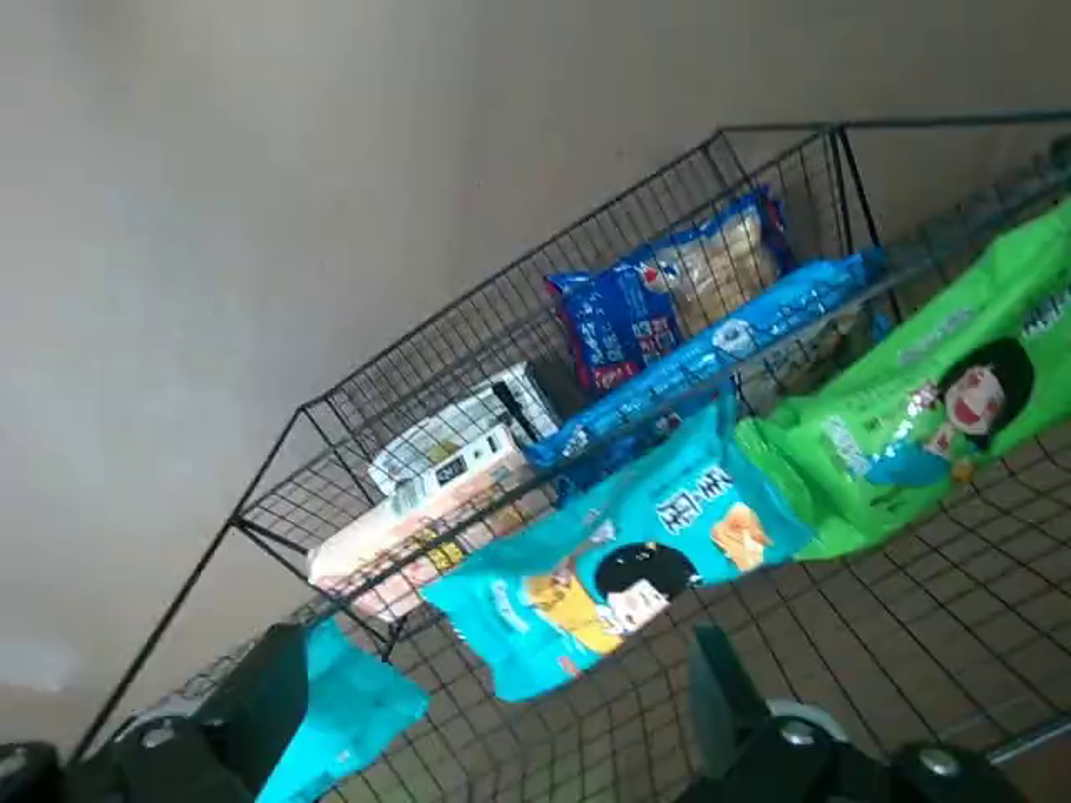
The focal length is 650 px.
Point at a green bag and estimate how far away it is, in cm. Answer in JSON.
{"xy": [964, 380], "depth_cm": 18.0}
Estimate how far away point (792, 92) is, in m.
0.526
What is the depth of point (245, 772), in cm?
10.8
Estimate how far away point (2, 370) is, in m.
0.603
